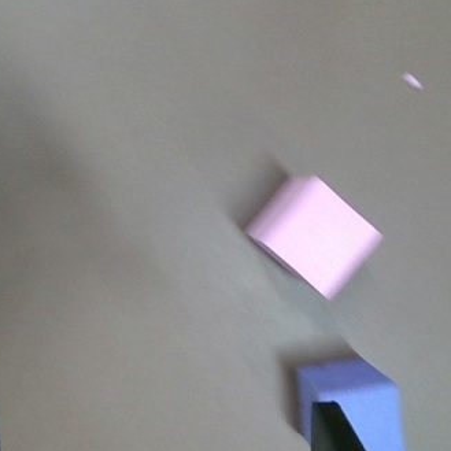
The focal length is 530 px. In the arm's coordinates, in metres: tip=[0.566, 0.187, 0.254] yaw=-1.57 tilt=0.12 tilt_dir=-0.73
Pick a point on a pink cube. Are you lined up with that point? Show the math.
Pink cube: pixel (307, 228)
Spot straight below the gripper: (147, 283)
Gap right in the image ≈ 0.111 m
Gap up in the image ≈ 0.044 m
Image right, in the arm's axes = (cos(yaw), sin(yaw)) = (cos(-1.57), sin(-1.57)) = (0.001, -1.000)
Image up, in the arm's axes = (-sin(yaw), cos(yaw)) = (1.000, 0.001)
Move = gap right × image right + gap up × image up = 0.111 × (0.001, -1.000) + 0.044 × (1.000, 0.001) = (0.044, -0.111) m
Target = tip + move = (0.566, 0.187) + (0.044, -0.111) = (0.610, 0.076) m
Length of the move = √(0.044² + (-0.111)²) = 0.119 m
Lined up (within 0.02 m)? 0.119 ≥ 0.02, so no
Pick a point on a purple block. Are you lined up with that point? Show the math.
Purple block: pixel (366, 395)
Spot straight below the gripper: (147, 283)
Gap right in the image ≈ 0.156 m
Gap up in the image ≈ -0.078 m
Image right, in the arm's axes = (cos(yaw), sin(yaw)) = (cos(-1.57), sin(-1.57)) = (0.001, -1.000)
Image up, in the arm's axes = (-sin(yaw), cos(yaw)) = (1.000, 0.001)
Move = gap right × image right + gap up × image up = 0.156 × (0.001, -1.000) + (-0.078) × (1.000, 0.001) = (-0.078, -0.156) m
Target = tip + move = (0.566, 0.187) + (-0.078, -0.156) = (0.488, 0.031) m
Length of the move = √((-0.078)² + (-0.156)²) = 0.174 m
Lined up (within 0.02 m)? 0.174 ≥ 0.02, so no
